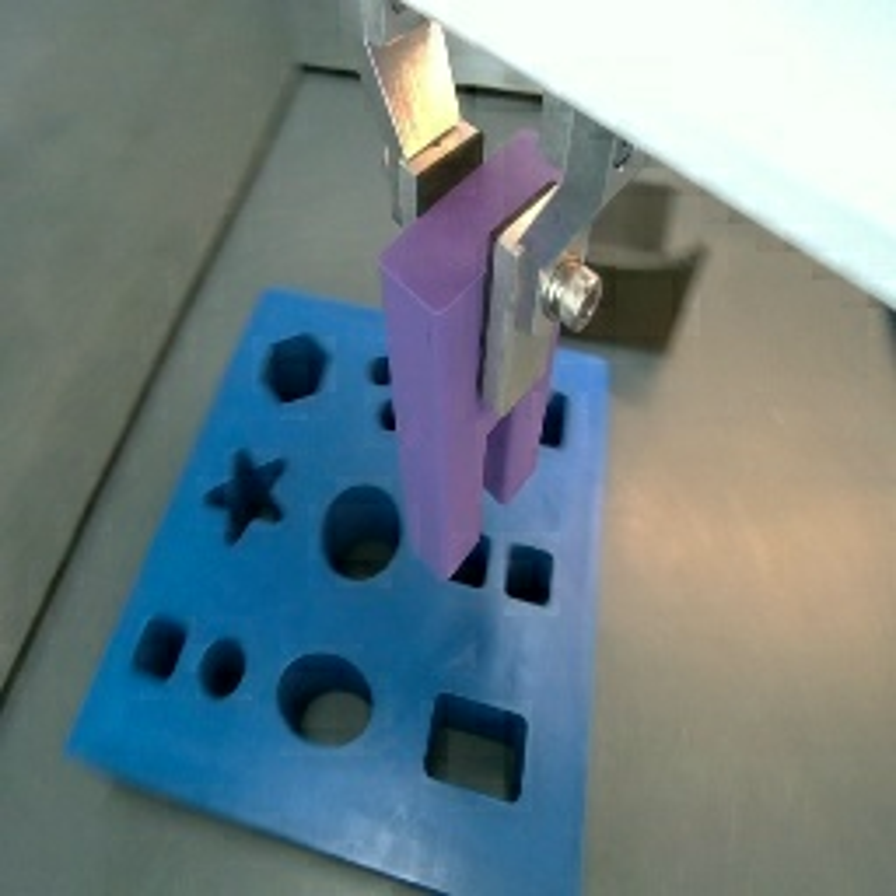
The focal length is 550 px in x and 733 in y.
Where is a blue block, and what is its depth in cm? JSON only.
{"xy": [281, 575], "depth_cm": 28.1}
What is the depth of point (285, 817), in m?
0.234
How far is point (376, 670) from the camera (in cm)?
26.0
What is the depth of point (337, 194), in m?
0.488
